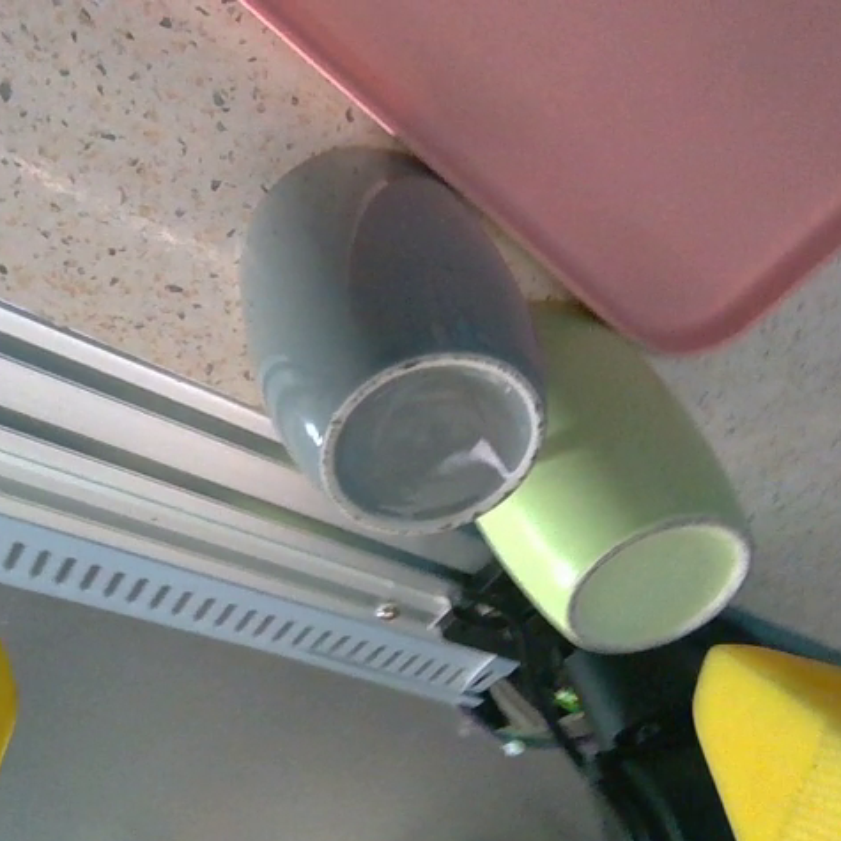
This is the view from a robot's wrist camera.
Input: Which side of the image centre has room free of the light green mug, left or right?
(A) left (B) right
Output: (A)
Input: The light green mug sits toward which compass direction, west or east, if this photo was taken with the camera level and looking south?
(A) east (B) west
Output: (B)
